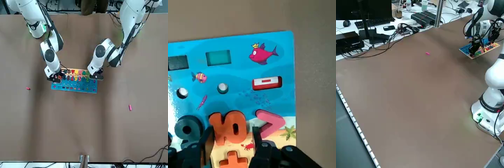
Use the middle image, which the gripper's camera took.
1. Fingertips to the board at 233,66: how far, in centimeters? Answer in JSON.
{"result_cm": 7.5}
